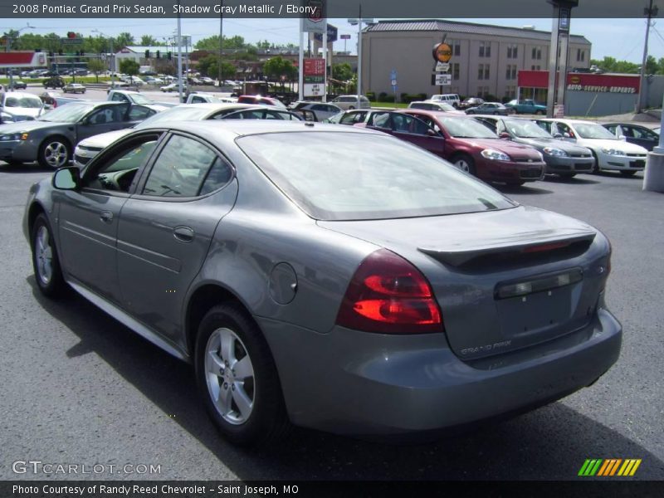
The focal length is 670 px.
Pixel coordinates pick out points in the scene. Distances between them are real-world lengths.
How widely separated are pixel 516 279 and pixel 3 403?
2.80 meters

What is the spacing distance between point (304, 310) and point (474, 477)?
113cm

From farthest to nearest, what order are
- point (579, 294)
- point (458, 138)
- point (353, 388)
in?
1. point (458, 138)
2. point (579, 294)
3. point (353, 388)

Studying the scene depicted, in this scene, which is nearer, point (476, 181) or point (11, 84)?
point (476, 181)

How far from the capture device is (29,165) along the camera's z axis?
16.1 metres

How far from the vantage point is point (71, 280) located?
4.88 m

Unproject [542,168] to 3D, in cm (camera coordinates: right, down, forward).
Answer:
(440, -169, 1395)

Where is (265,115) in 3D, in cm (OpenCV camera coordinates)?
(-126, -251, 1256)

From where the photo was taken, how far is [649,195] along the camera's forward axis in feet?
45.3

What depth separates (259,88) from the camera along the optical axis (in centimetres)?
6450

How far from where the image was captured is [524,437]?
11.2 feet

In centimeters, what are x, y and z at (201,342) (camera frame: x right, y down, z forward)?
(-66, 47, 336)

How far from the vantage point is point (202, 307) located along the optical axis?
345cm

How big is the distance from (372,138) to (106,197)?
5.79 feet

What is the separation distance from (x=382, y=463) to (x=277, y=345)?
32.1 inches

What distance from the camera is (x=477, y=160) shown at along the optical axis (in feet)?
45.0

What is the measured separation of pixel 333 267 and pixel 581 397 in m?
2.07

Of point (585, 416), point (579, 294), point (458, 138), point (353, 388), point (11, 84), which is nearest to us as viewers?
point (353, 388)

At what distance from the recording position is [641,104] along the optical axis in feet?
183

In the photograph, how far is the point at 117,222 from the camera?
4.09m

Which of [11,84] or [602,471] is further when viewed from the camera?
[11,84]

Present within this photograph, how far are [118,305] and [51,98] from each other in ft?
90.8

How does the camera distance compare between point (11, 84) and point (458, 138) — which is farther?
point (11, 84)
